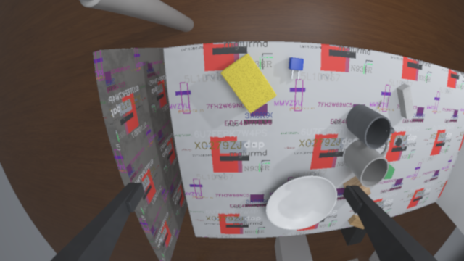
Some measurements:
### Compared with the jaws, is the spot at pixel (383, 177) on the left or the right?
Right!

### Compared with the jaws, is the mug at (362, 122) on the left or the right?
Right!

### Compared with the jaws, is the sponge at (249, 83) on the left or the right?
Right!

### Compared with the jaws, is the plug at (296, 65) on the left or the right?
Right!

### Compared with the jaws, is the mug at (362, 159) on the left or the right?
Right!

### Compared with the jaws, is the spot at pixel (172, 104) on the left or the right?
Left!

